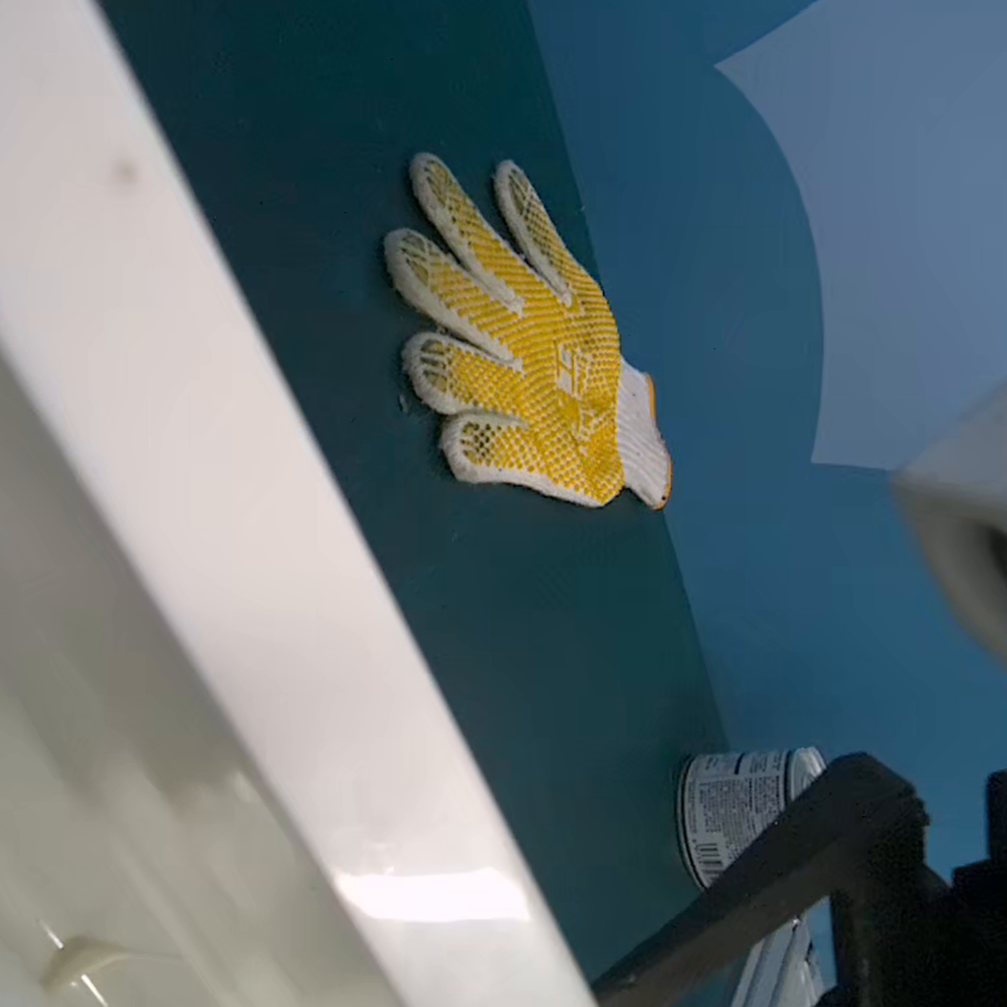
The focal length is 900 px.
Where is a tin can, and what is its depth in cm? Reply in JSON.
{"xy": [735, 788], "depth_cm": 46.2}
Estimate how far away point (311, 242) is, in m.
0.304
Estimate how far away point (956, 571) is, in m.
0.114
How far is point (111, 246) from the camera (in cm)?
5.2
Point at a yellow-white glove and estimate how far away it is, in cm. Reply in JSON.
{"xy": [531, 383], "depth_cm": 39.4}
